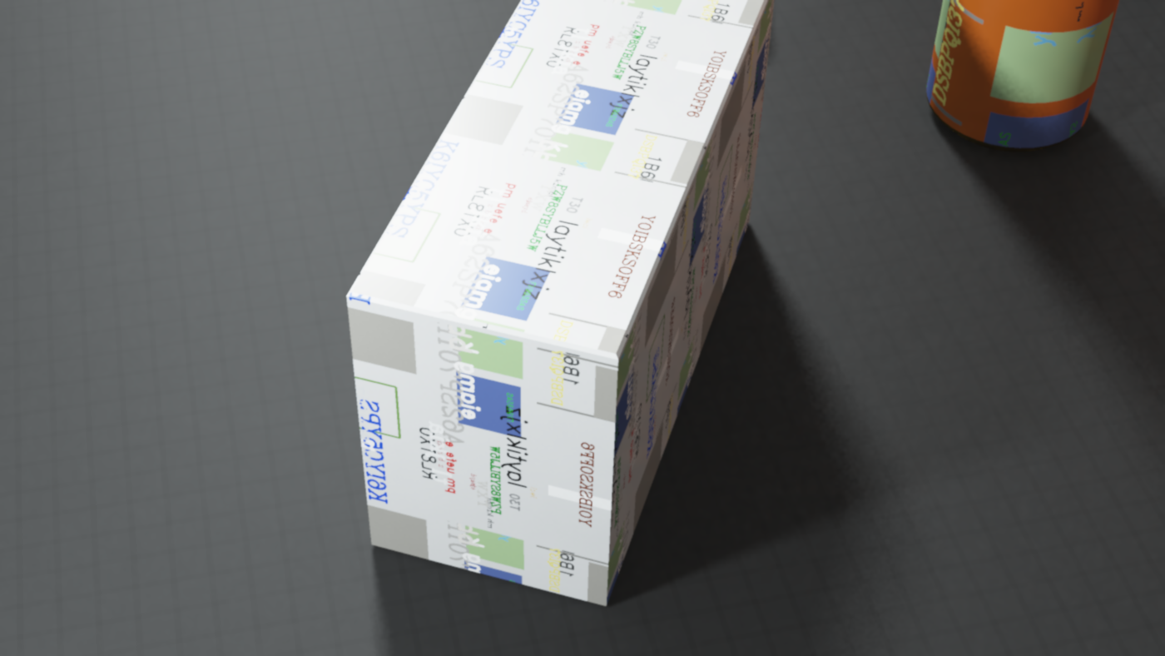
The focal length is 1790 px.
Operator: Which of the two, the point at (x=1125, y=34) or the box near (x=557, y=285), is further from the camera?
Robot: The point at (x=1125, y=34) is further away.
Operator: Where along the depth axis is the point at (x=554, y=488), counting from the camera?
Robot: Approximately 42.1 cm.
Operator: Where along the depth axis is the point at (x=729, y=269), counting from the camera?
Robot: I'd estimate 53.1 cm.
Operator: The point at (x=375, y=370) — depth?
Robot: Close to 41.1 cm.
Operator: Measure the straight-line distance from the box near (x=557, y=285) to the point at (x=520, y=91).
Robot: My estimate is 7.2 cm.
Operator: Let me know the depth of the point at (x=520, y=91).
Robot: That's 45.0 cm.
